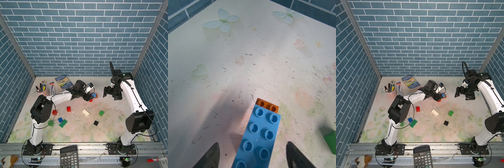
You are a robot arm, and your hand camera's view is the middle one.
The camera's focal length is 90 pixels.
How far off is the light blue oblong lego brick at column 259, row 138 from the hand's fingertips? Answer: Approximately 1.3 cm.
